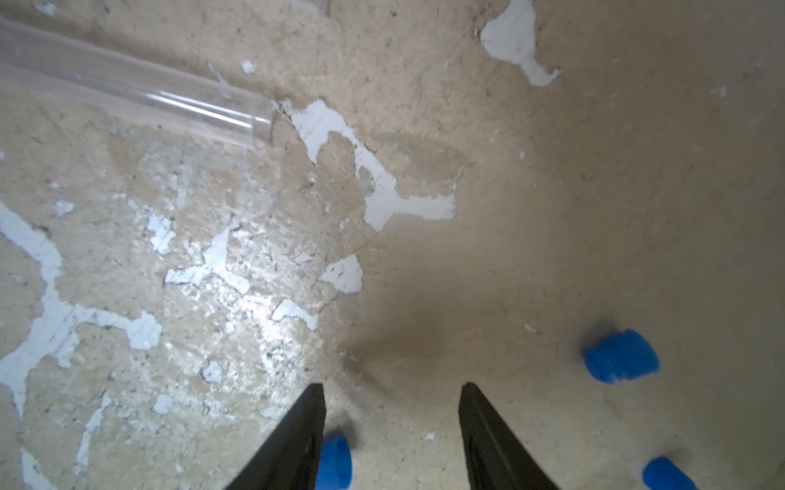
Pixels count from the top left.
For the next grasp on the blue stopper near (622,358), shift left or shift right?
Right for the blue stopper near (622,358).

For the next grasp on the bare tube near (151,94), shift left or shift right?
Left for the bare tube near (151,94).

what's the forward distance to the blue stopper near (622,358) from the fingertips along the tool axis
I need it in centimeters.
The blue stopper near (622,358): 1.4 centimeters.

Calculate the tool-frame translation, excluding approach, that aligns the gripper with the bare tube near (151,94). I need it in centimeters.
Shift 7.6 centimeters left and 8.9 centimeters up.

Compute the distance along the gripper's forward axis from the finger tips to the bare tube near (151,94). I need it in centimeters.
3.3 centimeters more.

